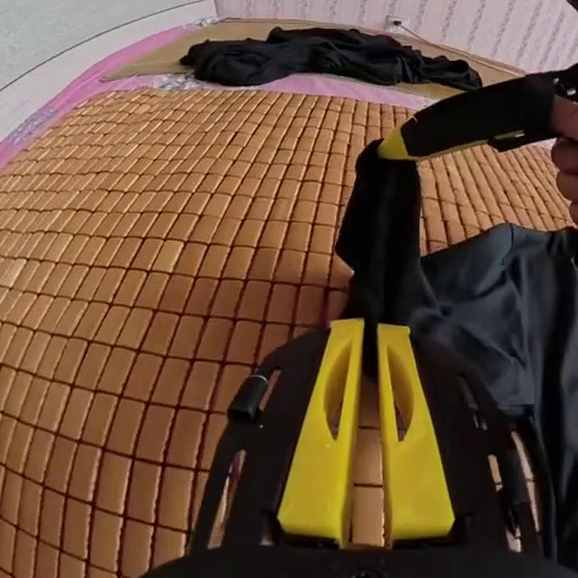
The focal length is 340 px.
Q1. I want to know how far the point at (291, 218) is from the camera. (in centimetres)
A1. around 37.6 centimetres

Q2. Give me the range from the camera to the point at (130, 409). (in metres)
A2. around 0.241 metres

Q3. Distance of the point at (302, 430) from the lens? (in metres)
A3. around 0.078 metres

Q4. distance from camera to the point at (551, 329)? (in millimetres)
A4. around 280 millimetres

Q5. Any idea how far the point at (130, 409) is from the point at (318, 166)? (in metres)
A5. around 0.367 metres

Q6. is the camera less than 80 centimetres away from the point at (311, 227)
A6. yes

